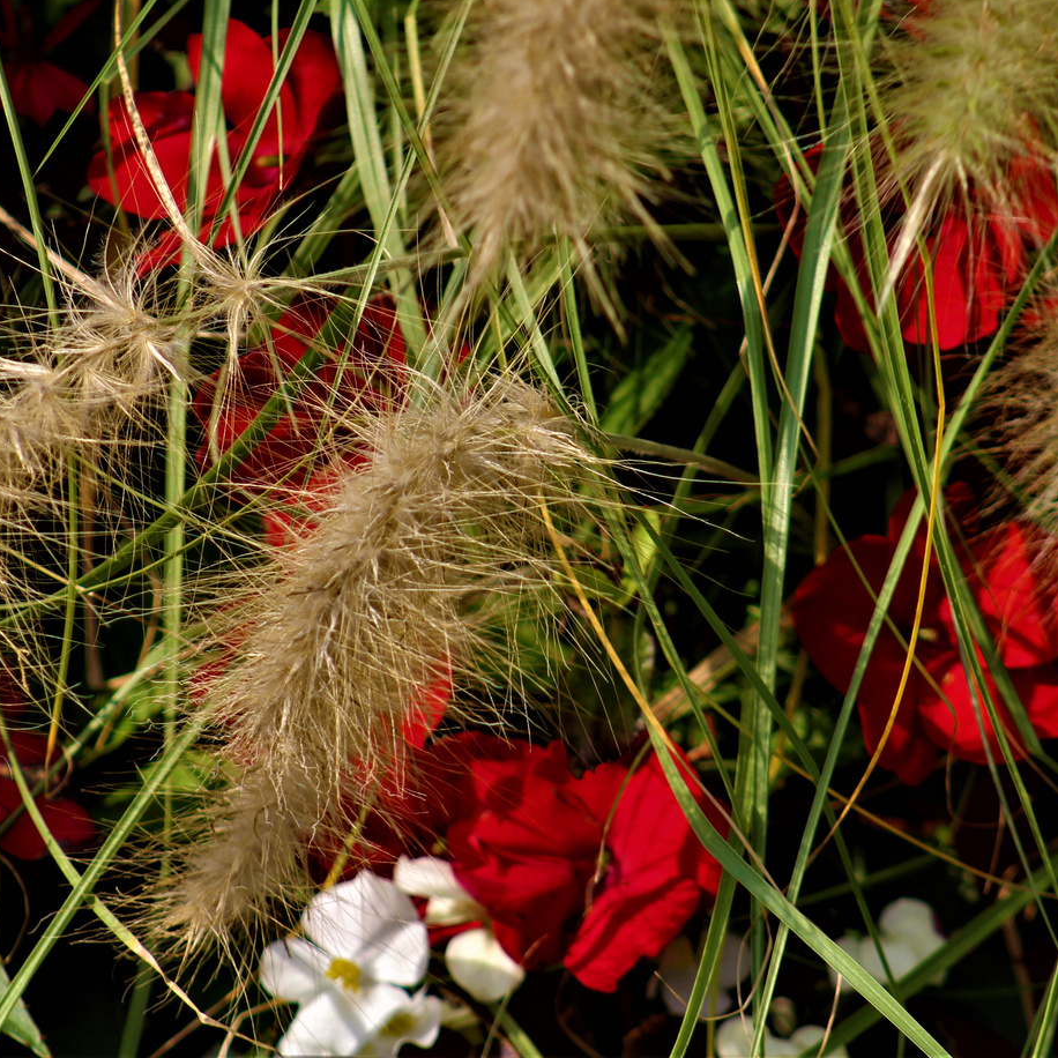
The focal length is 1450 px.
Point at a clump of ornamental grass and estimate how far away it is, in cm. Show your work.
Position in the image: (363, 632)
Edge pixels: (171, 934), (520, 380)
Size in pixels = sqrt((520 - 171)^2 + (934 - 380)^2) = 655 px
True size: about 9.3 cm
Distance from the camera = focal length * true size / size in pixels = 1450 * 9.3 / 655 = 20.6 cm
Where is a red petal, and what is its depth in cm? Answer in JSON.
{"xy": [974, 719], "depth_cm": 23.2}
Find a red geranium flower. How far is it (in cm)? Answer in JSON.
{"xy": [939, 664], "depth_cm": 24.0}
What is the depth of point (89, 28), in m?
0.269
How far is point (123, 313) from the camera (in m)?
0.205
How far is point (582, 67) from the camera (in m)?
0.174
